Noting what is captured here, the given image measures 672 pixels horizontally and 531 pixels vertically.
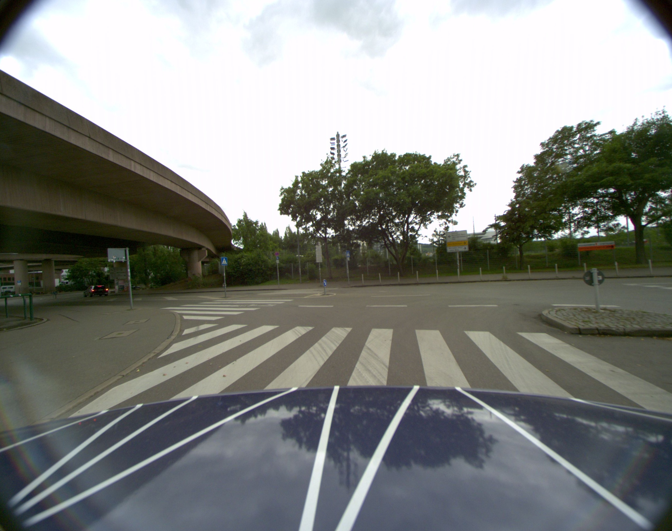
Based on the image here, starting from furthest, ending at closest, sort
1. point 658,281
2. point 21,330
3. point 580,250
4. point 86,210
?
point 580,250 → point 86,210 → point 658,281 → point 21,330

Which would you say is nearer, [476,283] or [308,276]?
[476,283]

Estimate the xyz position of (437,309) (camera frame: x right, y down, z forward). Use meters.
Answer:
(3.66, 1.51, 8.60)

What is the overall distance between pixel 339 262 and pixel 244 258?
13.5m

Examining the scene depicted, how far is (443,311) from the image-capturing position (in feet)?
26.5

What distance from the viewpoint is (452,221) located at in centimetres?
2883

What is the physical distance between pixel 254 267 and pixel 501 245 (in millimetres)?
29653

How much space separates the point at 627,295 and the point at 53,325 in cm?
2192

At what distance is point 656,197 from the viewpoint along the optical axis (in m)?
20.1

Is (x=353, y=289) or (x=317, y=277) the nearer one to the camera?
(x=353, y=289)

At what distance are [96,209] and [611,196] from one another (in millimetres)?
41616

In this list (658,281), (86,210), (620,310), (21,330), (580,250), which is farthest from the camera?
(580,250)

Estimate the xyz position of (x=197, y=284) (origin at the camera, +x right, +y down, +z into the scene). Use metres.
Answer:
(-20.59, 2.46, 34.81)

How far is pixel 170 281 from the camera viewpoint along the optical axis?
167 feet

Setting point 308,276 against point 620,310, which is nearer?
point 620,310

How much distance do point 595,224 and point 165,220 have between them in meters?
40.1

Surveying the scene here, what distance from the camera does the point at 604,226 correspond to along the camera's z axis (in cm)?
2142

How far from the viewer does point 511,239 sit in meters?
22.2

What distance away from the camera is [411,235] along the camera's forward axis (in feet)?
79.8

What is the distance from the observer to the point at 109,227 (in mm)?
16858

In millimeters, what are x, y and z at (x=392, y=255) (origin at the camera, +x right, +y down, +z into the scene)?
(6293, -1390, 26758)

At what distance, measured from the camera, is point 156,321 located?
8.45 meters

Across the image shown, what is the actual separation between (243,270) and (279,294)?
55.0ft
